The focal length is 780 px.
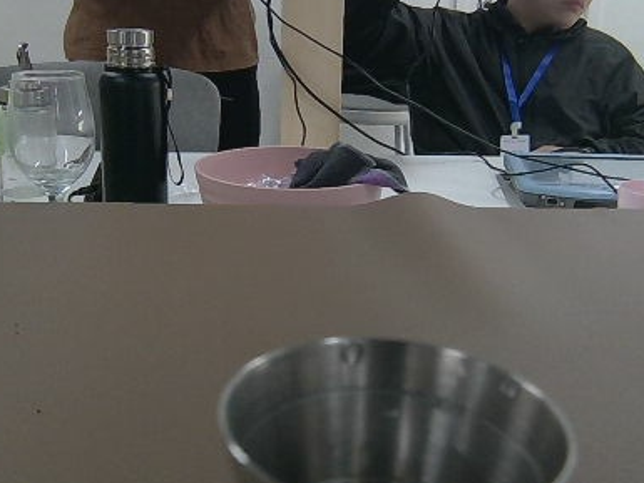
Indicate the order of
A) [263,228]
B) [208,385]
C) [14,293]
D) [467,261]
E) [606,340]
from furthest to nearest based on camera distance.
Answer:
[263,228] → [467,261] → [14,293] → [606,340] → [208,385]

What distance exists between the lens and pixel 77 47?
1507 millimetres

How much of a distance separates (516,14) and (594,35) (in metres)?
0.169

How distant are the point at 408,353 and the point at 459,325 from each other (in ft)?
0.632

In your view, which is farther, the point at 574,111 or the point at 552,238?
the point at 574,111

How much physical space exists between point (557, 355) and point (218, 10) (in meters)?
1.296

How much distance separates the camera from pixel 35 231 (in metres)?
0.545

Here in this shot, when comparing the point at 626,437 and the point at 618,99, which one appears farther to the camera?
the point at 618,99

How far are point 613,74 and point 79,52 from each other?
107.3 centimetres

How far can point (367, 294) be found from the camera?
455mm

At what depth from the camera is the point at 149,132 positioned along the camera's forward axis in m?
0.809

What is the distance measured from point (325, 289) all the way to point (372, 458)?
0.774 ft

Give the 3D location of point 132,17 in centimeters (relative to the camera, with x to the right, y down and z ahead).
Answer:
(-36.8, -43.6, 149.1)

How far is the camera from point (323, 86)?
46.84 inches

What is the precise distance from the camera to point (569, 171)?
110.8 centimetres

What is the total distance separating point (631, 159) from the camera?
119.0 cm

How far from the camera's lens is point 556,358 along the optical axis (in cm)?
38.4

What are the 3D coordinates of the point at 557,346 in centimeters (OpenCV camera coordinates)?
(11.9, 5.3, 39.8)

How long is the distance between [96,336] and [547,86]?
137.4 centimetres

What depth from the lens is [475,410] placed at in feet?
0.721

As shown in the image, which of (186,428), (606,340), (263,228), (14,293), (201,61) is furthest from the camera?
(201,61)

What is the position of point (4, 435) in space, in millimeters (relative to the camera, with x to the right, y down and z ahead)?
(-125, 76, 304)

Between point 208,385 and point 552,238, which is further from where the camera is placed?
point 552,238
